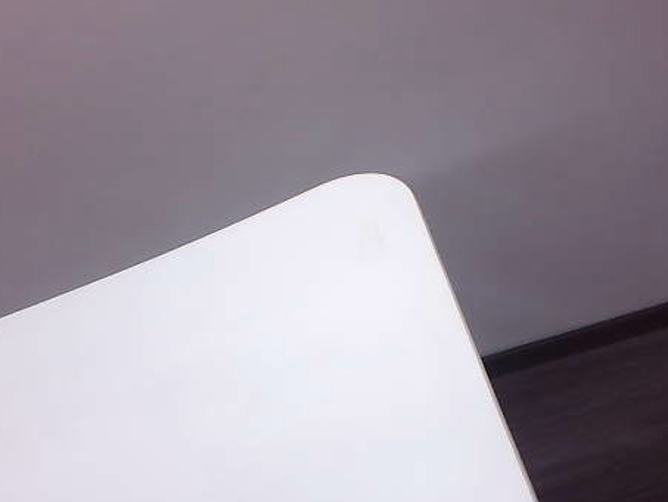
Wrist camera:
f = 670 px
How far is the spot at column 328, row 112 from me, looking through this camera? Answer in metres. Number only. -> 0.827
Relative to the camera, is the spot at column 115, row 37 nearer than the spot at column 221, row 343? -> No
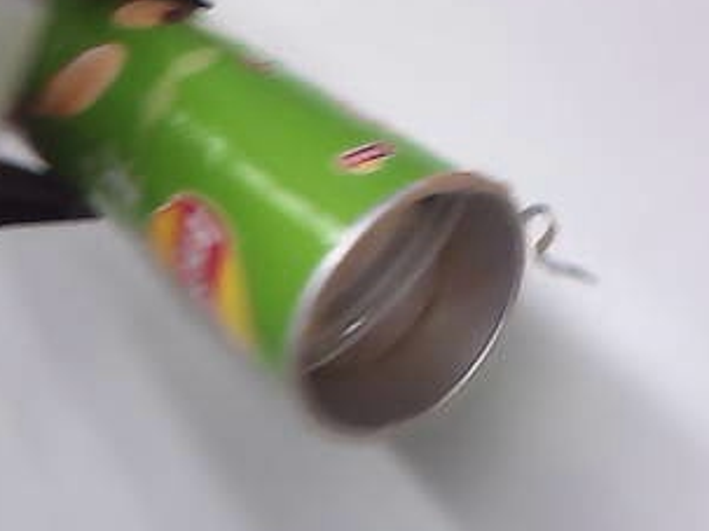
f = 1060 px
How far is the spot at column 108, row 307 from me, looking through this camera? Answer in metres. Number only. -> 0.409
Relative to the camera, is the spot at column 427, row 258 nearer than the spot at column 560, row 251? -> Yes
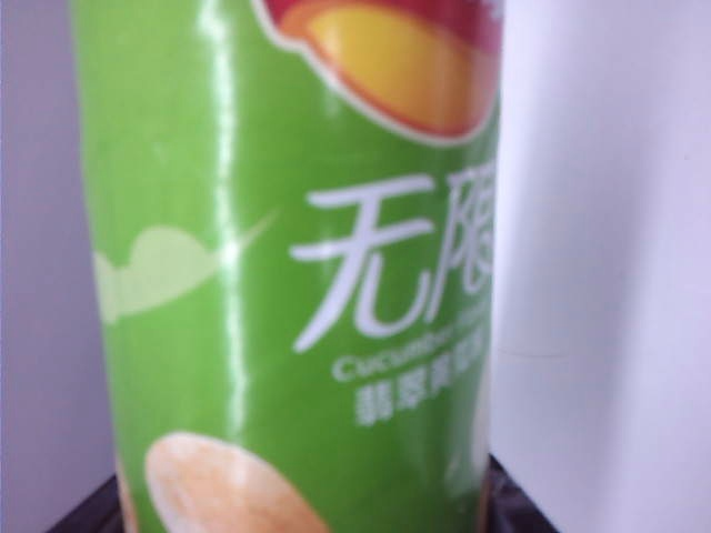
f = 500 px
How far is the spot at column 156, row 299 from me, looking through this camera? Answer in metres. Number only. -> 0.066
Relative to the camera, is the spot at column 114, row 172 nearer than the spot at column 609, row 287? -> Yes
